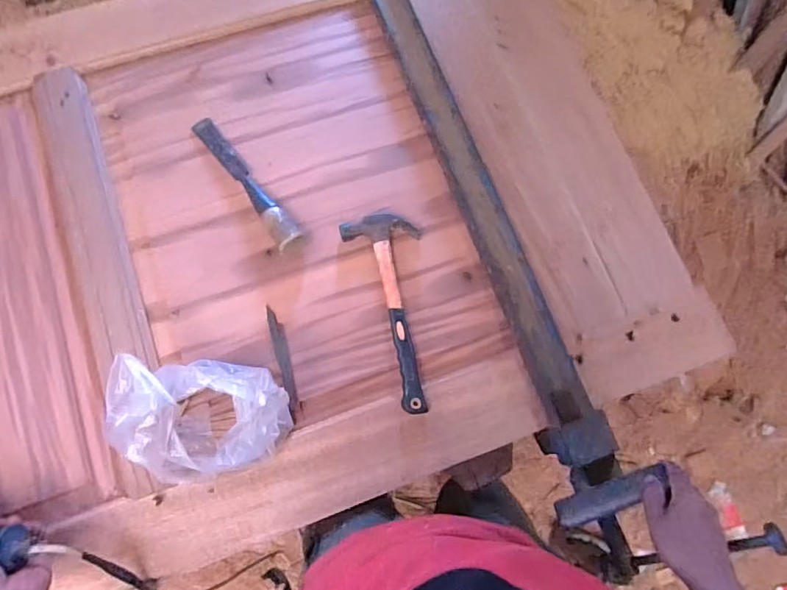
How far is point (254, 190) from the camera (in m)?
0.68
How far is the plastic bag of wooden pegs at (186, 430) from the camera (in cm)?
57.0
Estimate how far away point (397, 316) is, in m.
0.67
